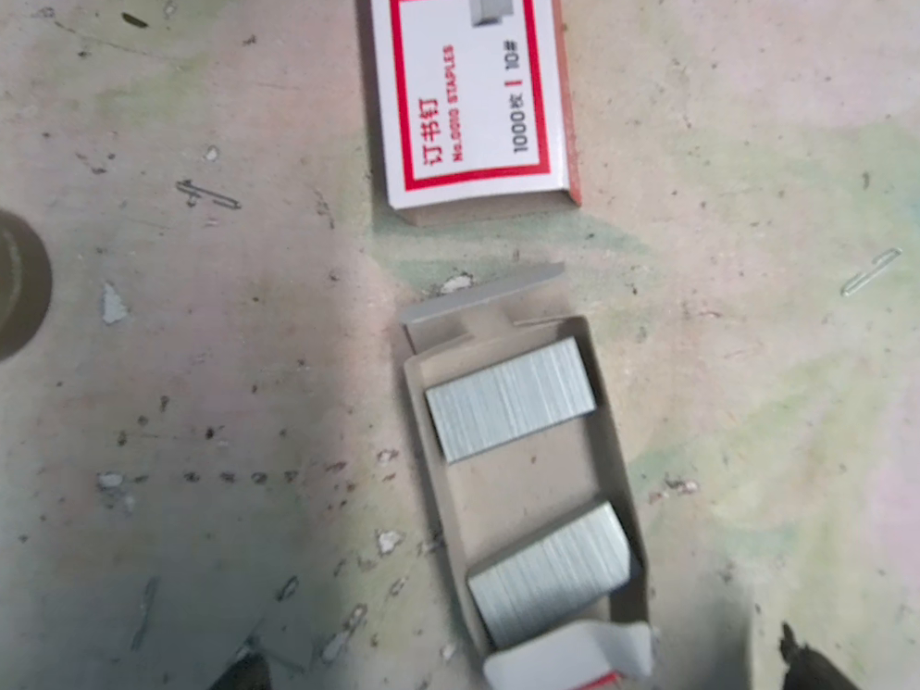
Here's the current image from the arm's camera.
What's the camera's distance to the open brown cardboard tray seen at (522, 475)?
11.1 cm.
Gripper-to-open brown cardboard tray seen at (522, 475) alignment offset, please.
Right: 0.1 cm / up: 1.4 cm.
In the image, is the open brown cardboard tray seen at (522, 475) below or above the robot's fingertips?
Above.
